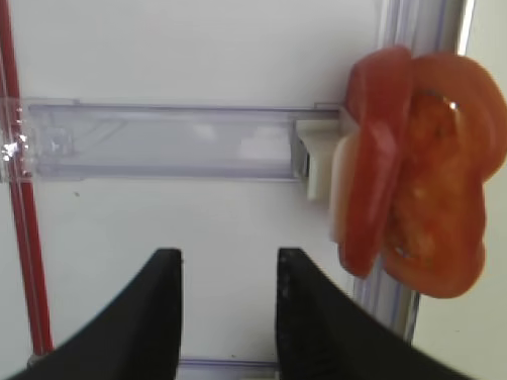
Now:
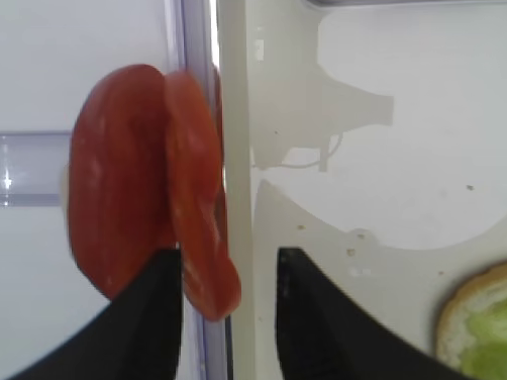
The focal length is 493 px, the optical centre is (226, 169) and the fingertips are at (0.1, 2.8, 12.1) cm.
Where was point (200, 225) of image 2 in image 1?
[472, 204]
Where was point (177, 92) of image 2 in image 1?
[468, 74]
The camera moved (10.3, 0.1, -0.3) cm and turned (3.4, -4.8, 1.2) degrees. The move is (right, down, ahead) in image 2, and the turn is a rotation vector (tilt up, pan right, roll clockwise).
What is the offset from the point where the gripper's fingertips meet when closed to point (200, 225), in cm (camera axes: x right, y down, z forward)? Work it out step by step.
Match in image 1: (472, 204)
Lens distortion: small
Corrected for the turn = (472, 204) rotated by (-3.4, 4.8, -1.2) degrees = (529, 230)
Parallax in x = 529 - 200 = 329 px
Pixels from centre = 529 - 226 = 303 px
Depth = (focal length × move right - pixels from centre × move ahead) / parallax = (493 × 10.3 - 303 × (-0.3)) / 329 = (5077.9 - (-90.9)) / 329 = 5168.8 / 329 = 15.7 cm
Right of the camera = (x - centre x) × depth / focal length = (200 - 226) × 15.7 / 493 = -0.8 cm
Down from the camera = (y - centre y) × depth / focal length = (225 - 169) × 15.7 / 493 = 1.8 cm
Offset = (right, down, depth) - fingertips = (-0.8, 1.8, 15.7) - (0.1, 2.8, 12.1) = (-0.9, -1.0, 3.6) cm
Between the fingers? no
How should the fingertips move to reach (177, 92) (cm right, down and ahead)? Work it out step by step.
Match in image 1: (468, 74)
Lens distortion: small
Corrected for the turn = (468, 74) rotated by (-3.4, 4.8, -1.2) degrees = (517, 95)
Parallax in x = 517 - 177 = 340 px
Pixels from centre = 517 - 226 = 291 px
Depth = (focal length × move right - pixels from centre × move ahead) / parallax = (493 × 10.3 - 291 × (-0.3)) / 340 = (5077.9 - (-87.3)) / 340 = 5165.2 / 340 = 15.2 cm
Right of the camera = (x - centre x) × depth / focal length = (177 - 226) × 15.2 / 493 = -1.5 cm
Down from the camera = (y - centre y) × depth / focal length = (92 - 169) × 15.2 / 493 = -2.4 cm
Offset = (right, down, depth) - fingertips = (-1.5, -2.4, 15.2) - (0.1, 2.8, 12.1) = (-1.6, -5.2, 3.1) cm
Between the fingers? no
